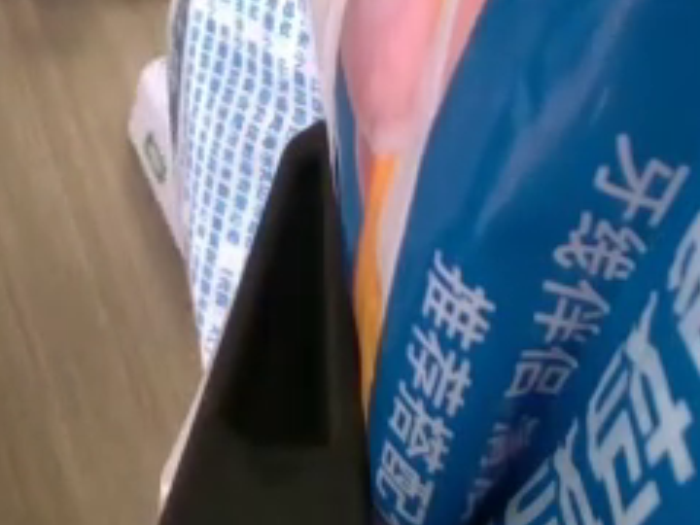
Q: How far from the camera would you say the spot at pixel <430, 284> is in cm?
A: 6.5
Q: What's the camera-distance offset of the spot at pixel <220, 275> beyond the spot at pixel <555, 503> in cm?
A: 7.1
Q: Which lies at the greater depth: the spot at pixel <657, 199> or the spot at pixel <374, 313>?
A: spot at pixel <374, 313>
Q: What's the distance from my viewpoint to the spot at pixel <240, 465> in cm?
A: 7.9
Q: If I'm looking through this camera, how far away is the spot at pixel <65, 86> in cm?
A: 36.3
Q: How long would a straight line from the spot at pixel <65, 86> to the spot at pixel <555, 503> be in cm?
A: 33.1
